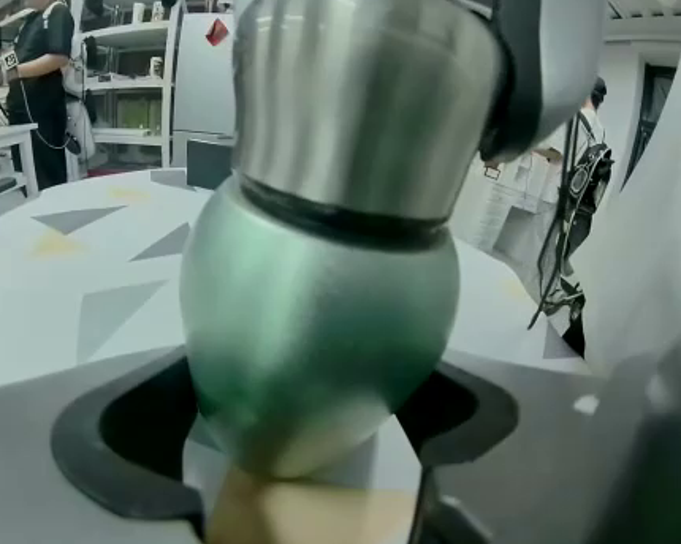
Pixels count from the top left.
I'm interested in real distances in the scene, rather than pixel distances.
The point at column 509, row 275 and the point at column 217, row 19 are 1961 millimeters apart.
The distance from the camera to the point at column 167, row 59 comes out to 900 millimeters.
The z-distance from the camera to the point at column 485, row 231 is 2005 millimeters.
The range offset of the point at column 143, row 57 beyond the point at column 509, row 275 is 831 millimeters.
